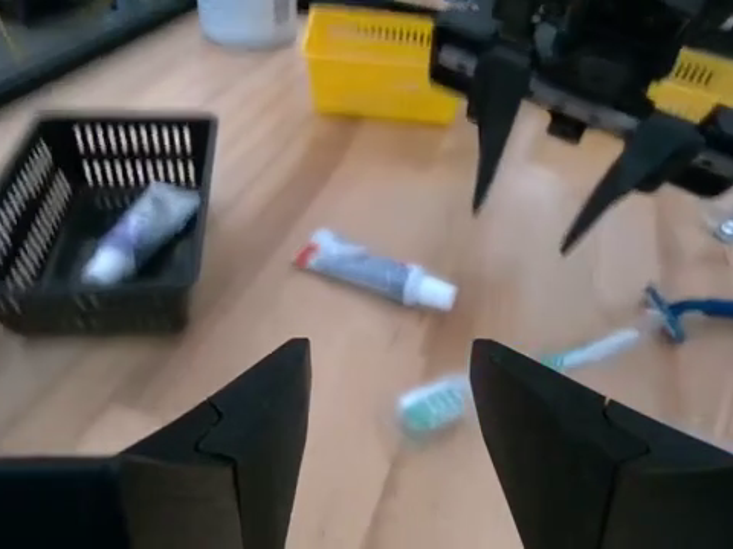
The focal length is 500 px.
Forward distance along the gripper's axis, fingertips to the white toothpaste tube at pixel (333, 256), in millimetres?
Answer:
199
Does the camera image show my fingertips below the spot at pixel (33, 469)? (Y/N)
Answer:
N
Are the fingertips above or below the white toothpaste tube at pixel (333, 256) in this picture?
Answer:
below
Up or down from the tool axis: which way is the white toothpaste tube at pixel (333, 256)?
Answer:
down
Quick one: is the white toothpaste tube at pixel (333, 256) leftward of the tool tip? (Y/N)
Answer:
Y
